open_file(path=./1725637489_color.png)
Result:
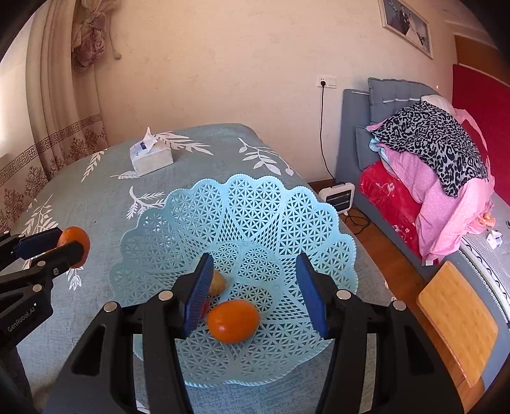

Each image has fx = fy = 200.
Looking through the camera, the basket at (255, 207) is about 9.2 inches away.
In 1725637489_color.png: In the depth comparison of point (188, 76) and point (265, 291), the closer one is point (265, 291).
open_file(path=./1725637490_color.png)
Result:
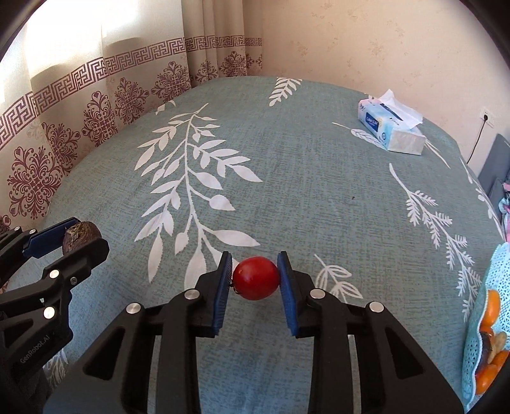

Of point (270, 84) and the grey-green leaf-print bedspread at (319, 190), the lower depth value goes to the grey-green leaf-print bedspread at (319, 190).
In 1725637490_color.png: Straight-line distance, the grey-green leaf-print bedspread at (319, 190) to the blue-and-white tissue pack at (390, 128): 7.1 inches.
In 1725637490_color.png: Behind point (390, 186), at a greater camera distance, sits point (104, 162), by 1.4 inches.
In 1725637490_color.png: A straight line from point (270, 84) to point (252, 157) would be 12.0 inches long.
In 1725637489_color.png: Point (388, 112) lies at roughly 42.3 inches from the camera.
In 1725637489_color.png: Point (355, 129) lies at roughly 48.8 inches from the camera.
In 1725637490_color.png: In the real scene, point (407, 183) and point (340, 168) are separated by 4.2 inches, point to point.
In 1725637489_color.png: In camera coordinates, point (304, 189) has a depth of 7.9 inches.
